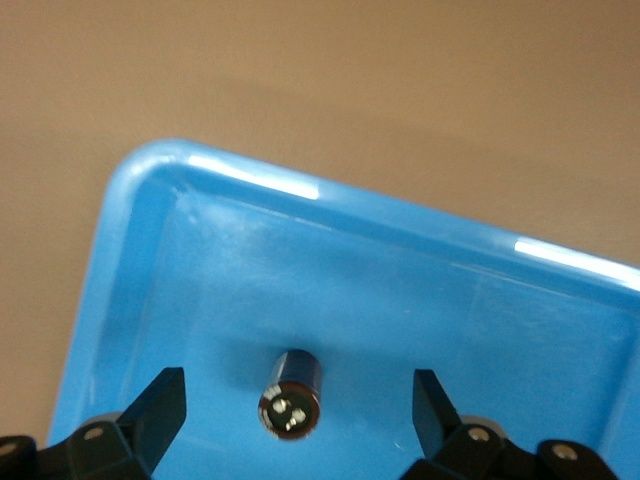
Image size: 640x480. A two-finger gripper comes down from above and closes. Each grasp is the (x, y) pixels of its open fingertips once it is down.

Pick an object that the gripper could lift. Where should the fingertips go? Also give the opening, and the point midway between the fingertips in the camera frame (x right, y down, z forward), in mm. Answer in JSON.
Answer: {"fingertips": [[247, 375], [341, 396]], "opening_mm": 52, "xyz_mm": [-15, 76, 207]}

